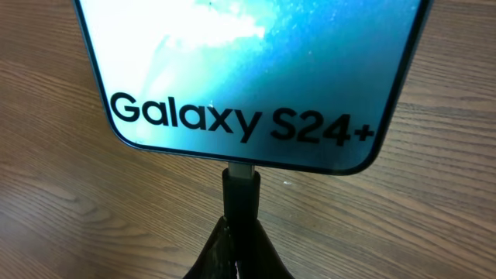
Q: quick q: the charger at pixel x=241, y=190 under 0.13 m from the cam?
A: Yes.
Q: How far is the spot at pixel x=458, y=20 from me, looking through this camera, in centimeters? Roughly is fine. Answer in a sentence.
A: The spot at pixel x=458, y=20 has a depth from the camera of 27 cm.
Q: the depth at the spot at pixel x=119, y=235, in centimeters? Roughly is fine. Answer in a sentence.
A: From the viewpoint of this photo, the spot at pixel x=119, y=235 is 36 cm away.
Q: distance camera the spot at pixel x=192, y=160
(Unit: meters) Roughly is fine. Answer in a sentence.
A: The z-distance from the camera to the spot at pixel x=192, y=160 is 0.34 m.
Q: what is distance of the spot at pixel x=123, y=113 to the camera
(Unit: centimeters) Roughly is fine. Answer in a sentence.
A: Seen from the camera, the spot at pixel x=123, y=113 lies at a depth of 7 cm.
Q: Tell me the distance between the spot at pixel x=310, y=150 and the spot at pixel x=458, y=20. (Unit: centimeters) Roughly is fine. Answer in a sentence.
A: As the crow flies, the spot at pixel x=310, y=150 to the spot at pixel x=458, y=20 is 32 cm.
